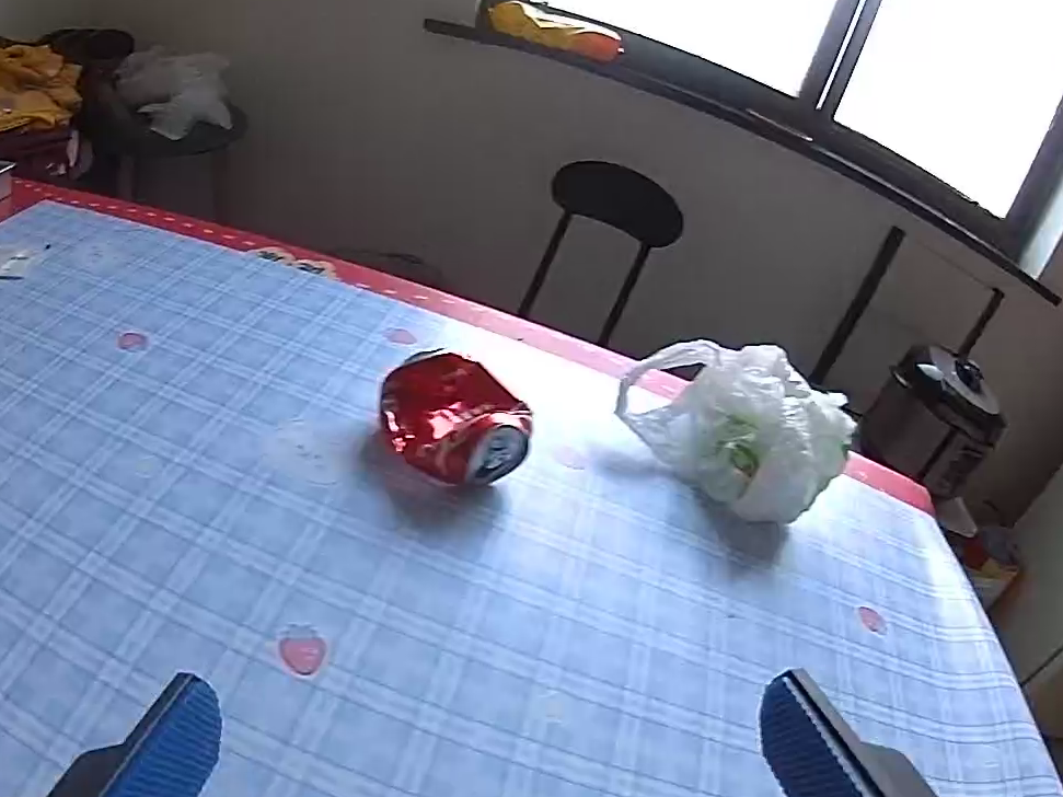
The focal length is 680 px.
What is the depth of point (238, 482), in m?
0.399
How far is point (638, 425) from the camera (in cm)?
50.7
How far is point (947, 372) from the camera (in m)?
1.092
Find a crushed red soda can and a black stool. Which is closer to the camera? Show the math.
Crushed red soda can: at (452, 420), depth ≈ 44.3 cm
Black stool: at (611, 193), depth ≈ 108.5 cm
Compare the depths: 44.3 < 108.5
Closer to the camera: crushed red soda can
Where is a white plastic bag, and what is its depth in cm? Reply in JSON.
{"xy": [751, 436], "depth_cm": 48.7}
